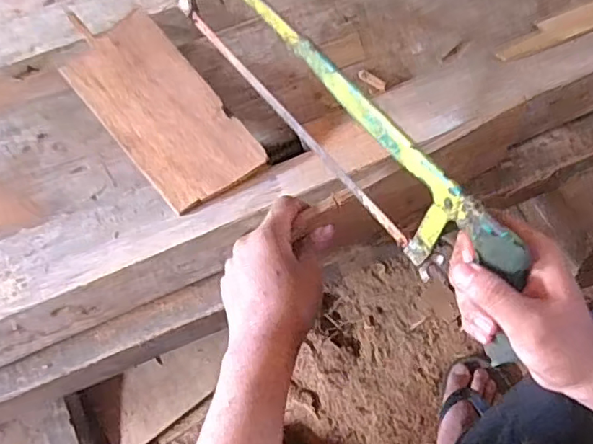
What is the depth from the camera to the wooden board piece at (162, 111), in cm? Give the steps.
Edges: (70, 11), (225, 191)
Actual size parallel to the image plane ≈ 24.4 cm
Size in the image = sqrt((225 - 70)^2 + (191 - 11)^2) = 238 px
Focal length ≈ 540 px
Distance = focal length * actual size / size in the image = 540 * 24.4 / 238 = 55.4 cm
